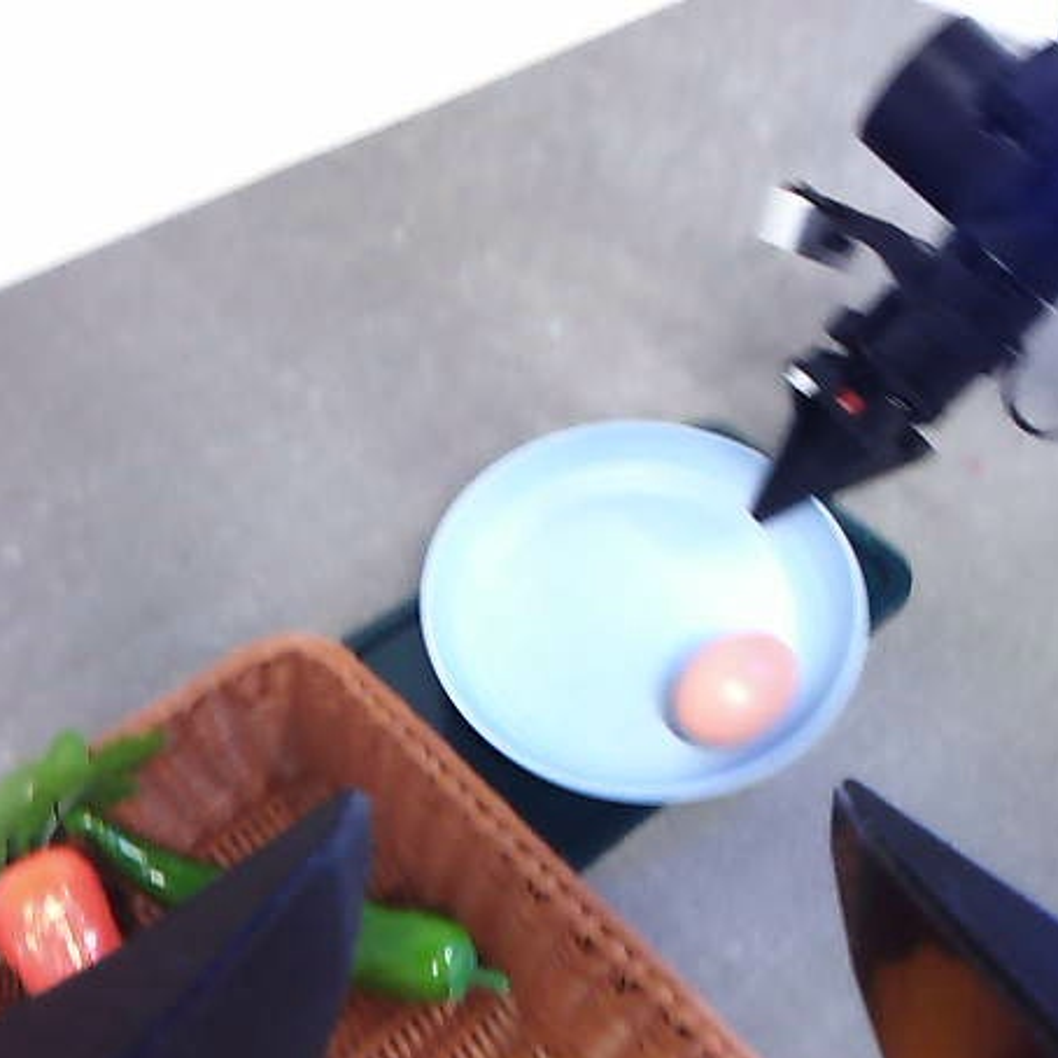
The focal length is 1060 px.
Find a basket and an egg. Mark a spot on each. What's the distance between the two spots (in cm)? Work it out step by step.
Basket: pixel (290, 723), depth ≈ 45.8 cm
Egg: pixel (735, 688), depth ≈ 48.1 cm
Gap across the image ≈ 19.5 cm
Depth gap = 48.1 - 45.8 = 2.3 cm
Straight-line distance = sqrt(gap across the image^2 + depth gap^2) = sqrt(19.5^2 + 2.3^2) = 19.6 cm
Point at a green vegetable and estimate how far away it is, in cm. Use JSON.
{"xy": [10, 821], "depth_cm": 38.7}
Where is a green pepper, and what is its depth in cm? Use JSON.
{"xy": [418, 956], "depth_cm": 38.2}
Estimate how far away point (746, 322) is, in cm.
68.9
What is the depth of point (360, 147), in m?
0.815
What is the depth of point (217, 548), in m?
0.564
